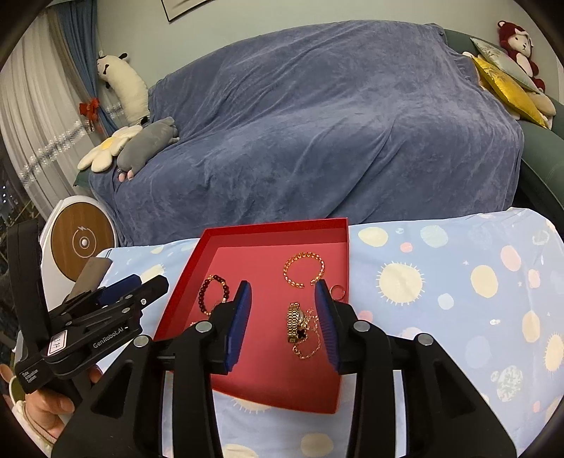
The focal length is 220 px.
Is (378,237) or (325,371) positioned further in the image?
(378,237)

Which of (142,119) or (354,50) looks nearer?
(354,50)

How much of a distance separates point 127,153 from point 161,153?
20.8 cm

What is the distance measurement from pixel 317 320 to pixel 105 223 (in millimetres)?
1312

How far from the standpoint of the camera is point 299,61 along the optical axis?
849 mm

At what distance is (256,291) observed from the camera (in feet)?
0.999

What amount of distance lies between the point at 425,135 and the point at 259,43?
3.438 ft

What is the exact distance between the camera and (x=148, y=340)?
0.061 meters

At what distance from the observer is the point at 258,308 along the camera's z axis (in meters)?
0.283

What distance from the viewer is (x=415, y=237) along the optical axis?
291 mm

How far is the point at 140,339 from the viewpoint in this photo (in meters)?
0.061

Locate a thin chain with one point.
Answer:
[310,346]

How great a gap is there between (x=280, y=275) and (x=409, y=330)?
19.4cm

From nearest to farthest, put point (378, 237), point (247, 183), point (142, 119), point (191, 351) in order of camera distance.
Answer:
point (191, 351)
point (378, 237)
point (247, 183)
point (142, 119)

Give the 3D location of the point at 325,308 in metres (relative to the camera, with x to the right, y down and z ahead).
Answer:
(0.021, 0.038, 0.098)

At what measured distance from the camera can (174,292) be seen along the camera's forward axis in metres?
0.281

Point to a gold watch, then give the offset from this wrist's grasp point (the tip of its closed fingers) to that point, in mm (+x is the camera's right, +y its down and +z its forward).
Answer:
(294, 322), offset (14, 77, 115)

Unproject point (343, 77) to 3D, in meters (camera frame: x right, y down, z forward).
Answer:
(0.289, -0.718, 0.820)

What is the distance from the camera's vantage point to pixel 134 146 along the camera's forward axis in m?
0.934
